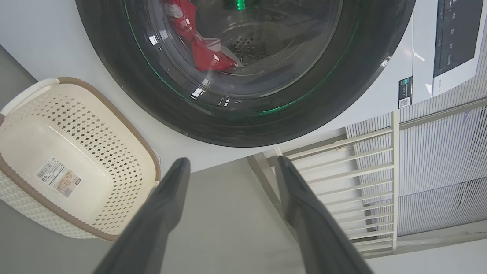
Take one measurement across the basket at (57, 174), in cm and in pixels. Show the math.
Real span: about 25.6 cm
Edges: (27, 216), (111, 103)
Apparent span = sqrt((111 - 27)^2 + (216 - 103)^2) = 141 px
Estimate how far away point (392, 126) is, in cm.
144.5
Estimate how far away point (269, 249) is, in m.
1.537
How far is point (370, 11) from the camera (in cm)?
30.2
